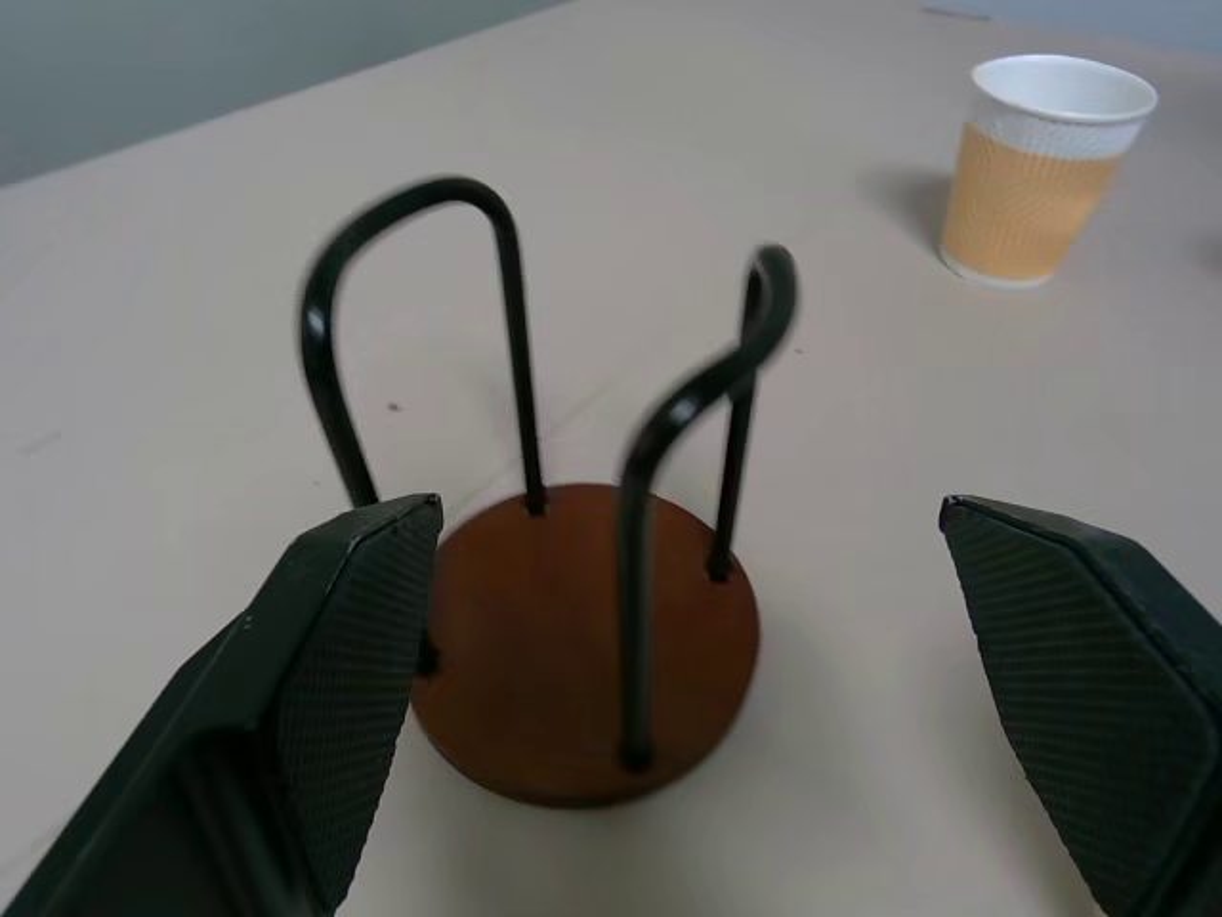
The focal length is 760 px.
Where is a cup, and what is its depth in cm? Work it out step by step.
Location: (1054, 119)
Endpoints: (1027, 286), (1070, 57)
Size in the image = sqrt((1070 - 1027)^2 + (286 - 57)^2) = 233 px
True size ≈ 10.0 cm
Depth = focal length * true size / size in the image = 760 * 10.0 / 233 = 32.6 cm
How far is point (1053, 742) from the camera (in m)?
0.079
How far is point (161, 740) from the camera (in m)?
0.058
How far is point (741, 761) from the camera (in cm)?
19.6
